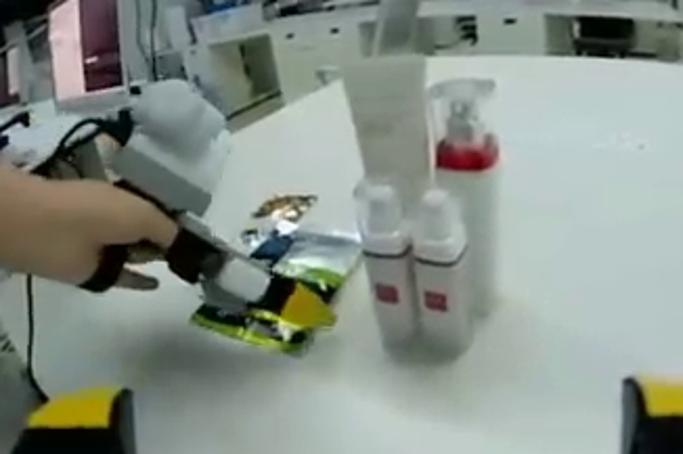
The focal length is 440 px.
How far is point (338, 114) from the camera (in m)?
0.825
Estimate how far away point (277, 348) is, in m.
0.307
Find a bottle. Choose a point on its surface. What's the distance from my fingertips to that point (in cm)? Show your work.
Where the fingertips would meet: at (414, 371), depth: about 12.8 cm
Bottle: at (438, 231), depth: about 24.0 cm
Forward = object depth - fingertip depth = 24.0 - 12.8 = 11.2 cm
Right of the fingertips: about 2.2 cm
Down from the fingertips: about -3.4 cm
Distance = sqrt(forward^2 + right^2 + down^2) = sqrt(11.2^2 + 2.2^2 + (-3.4)^2) = 11.9 cm
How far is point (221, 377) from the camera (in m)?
0.286
